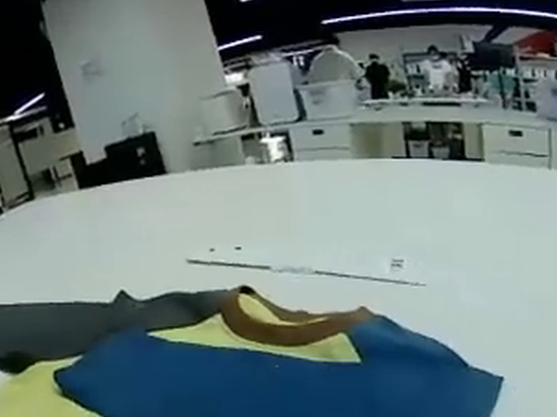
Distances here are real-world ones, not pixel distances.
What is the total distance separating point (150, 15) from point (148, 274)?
288.8 centimetres

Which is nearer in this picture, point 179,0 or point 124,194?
point 124,194

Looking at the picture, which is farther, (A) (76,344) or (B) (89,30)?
(B) (89,30)

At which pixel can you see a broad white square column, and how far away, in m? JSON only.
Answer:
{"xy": [135, 56], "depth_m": 2.635}

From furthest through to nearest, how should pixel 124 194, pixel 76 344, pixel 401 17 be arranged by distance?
pixel 401 17, pixel 124 194, pixel 76 344

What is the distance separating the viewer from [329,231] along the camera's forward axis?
510 mm

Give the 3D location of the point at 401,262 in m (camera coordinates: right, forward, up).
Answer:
(0.129, 0.391, -0.050)

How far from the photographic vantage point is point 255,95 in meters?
2.44

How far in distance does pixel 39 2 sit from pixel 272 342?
4.09 metres

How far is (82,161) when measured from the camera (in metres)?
3.14

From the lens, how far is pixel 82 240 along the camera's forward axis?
0.68 metres

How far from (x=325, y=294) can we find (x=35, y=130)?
6.11 meters

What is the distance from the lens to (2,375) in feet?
0.90

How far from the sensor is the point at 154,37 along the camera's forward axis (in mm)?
2740

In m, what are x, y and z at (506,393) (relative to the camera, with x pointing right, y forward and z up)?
(0.152, 0.197, -0.101)

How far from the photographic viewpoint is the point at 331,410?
201mm

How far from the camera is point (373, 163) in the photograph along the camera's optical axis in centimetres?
92.0

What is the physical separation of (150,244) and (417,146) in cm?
445.5
